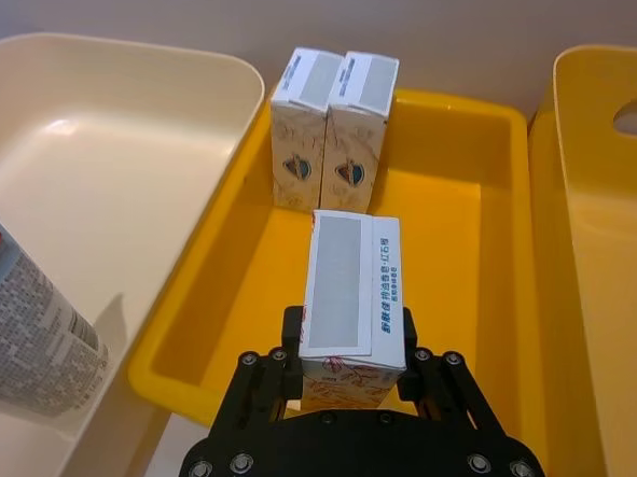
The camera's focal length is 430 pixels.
### Depth estimate for point <390, 136>, please.
1. 12.2 centimeters
2. 53.5 centimeters
3. 20.0 centimeters
4. 32.7 centimeters
4. 32.7 centimeters

### Camera-to-point <266, 258> range?
1. 59.7 centimeters
2. 42.6 centimeters
3. 30.4 centimeters
4. 83.7 centimeters
3. 30.4 centimeters

### Determine whether point <37, 239> is positioned farther from the camera than point <497, 350>.
1. Yes
2. No
1. Yes

### please estimate depth for point <606, 93>
1. 12.9 centimeters
2. 27.1 centimeters
3. 6.1 centimeters
4. 2.9 centimeters
2. 27.1 centimeters

### Point <129, 140> and point <37, 239>: distance?
1. 54.4 centimeters
2. 25.2 centimeters
3. 11.7 centimeters
4. 5.4 centimeters
3. 11.7 centimeters

### Looking at this photo, what's the depth of point <129, 140>?
1. 65.3 centimeters
2. 38.2 centimeters
2. 38.2 centimeters

